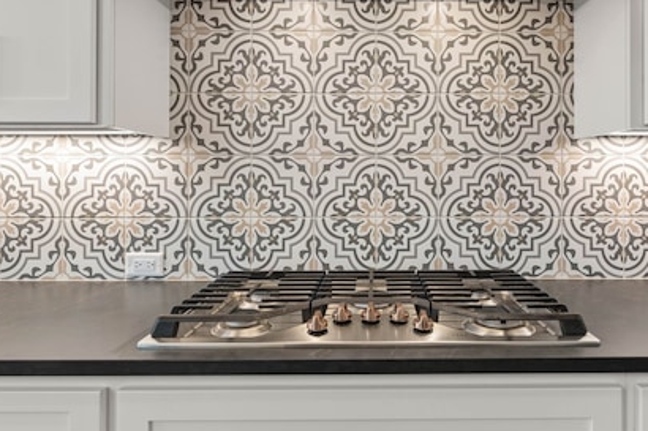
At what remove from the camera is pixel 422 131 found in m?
1.73

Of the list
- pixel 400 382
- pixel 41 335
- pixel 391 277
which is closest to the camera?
pixel 400 382

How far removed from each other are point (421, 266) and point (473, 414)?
750mm

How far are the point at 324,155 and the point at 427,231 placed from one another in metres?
0.37

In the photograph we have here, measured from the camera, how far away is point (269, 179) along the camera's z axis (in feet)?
5.83

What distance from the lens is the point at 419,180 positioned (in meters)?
1.74

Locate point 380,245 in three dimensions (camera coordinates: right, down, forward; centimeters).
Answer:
(17, 9, 177)

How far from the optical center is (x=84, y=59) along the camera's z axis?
1408mm

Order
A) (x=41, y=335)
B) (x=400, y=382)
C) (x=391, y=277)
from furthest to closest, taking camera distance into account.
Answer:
(x=391, y=277), (x=41, y=335), (x=400, y=382)

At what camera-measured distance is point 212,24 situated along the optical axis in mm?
1758

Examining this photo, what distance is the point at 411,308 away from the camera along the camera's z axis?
4.36 feet

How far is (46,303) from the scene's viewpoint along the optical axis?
1.53m

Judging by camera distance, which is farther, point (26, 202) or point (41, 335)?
point (26, 202)

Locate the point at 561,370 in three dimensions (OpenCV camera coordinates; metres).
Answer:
(0.40, 0.26, 1.00)

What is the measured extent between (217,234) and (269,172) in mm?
234

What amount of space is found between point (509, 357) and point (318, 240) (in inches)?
33.6

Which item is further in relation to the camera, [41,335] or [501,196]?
[501,196]

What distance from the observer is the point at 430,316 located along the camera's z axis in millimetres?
1201

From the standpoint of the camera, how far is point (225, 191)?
1789mm

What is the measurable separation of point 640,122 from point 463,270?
634mm

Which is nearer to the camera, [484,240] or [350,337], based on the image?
[350,337]

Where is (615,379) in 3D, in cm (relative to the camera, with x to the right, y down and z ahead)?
(50, 28, 101)

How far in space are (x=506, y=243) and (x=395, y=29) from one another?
705 millimetres
